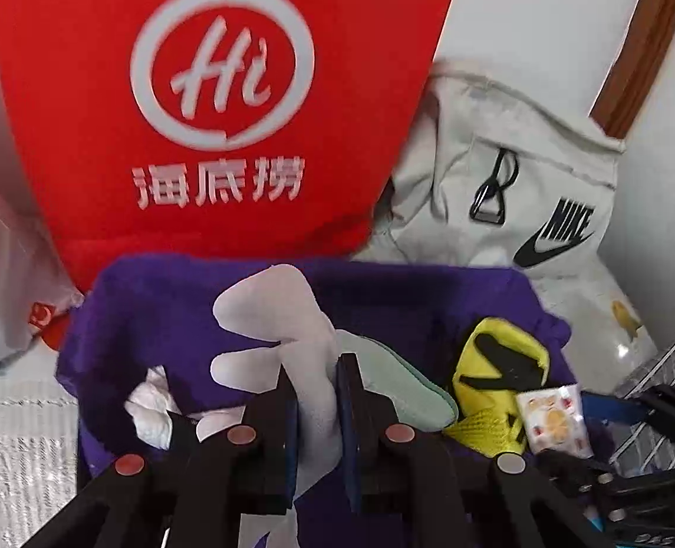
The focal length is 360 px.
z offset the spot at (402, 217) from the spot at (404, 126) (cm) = 10.5
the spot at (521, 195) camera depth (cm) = 26.9
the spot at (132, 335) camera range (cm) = 19.1
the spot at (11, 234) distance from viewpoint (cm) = 15.5
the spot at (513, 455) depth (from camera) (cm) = 6.9
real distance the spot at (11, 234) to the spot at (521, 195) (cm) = 37.4
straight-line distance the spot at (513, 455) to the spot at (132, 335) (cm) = 20.4
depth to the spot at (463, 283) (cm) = 27.5
